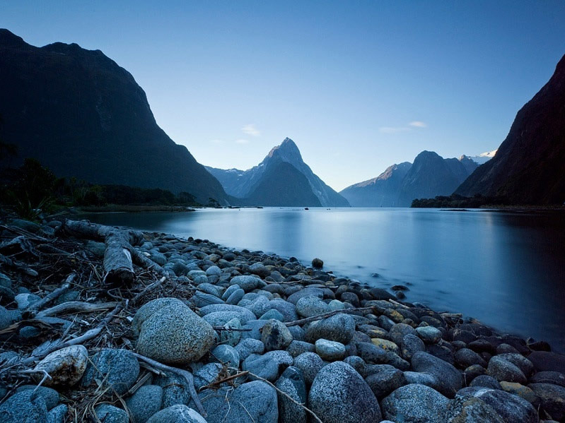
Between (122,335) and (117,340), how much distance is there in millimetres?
54

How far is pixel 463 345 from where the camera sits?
4638 millimetres

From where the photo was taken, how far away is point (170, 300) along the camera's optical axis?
294 centimetres

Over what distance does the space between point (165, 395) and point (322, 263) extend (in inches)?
463

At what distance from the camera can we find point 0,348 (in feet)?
7.65

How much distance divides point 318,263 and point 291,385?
1064 cm

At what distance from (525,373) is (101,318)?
19.6ft

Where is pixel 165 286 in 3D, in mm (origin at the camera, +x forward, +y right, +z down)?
(4420, -1962, 1269)

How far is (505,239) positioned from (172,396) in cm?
2729

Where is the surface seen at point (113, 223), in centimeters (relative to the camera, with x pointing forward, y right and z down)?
(2993, -1902, 145)

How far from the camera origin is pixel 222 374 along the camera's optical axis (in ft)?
8.28

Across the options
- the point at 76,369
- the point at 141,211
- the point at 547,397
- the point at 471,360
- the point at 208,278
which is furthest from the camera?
the point at 141,211

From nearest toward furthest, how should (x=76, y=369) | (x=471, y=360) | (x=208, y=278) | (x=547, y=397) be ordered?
(x=76, y=369) < (x=547, y=397) < (x=471, y=360) < (x=208, y=278)

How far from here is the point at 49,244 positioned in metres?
5.14

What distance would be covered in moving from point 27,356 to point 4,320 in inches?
26.5

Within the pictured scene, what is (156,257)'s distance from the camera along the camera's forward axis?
855cm

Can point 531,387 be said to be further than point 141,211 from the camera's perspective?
No

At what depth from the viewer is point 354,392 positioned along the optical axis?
8.25 ft

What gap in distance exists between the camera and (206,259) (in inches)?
405

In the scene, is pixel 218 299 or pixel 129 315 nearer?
pixel 129 315

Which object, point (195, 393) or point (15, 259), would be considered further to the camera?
point (15, 259)

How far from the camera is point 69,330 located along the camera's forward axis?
2.78m

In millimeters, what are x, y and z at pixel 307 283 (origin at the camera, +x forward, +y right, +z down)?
(8037, 790, 2253)
